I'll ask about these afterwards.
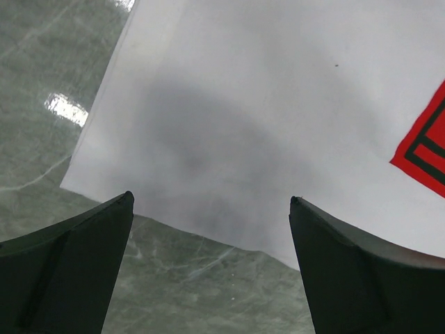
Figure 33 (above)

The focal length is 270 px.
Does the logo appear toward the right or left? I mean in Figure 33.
Right.

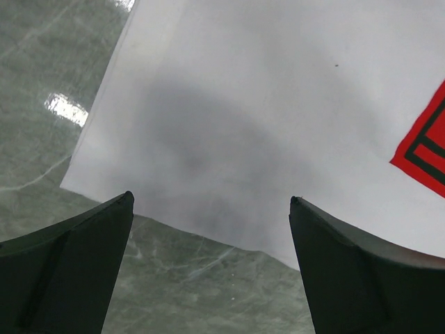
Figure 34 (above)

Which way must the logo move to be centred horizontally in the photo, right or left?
Left.

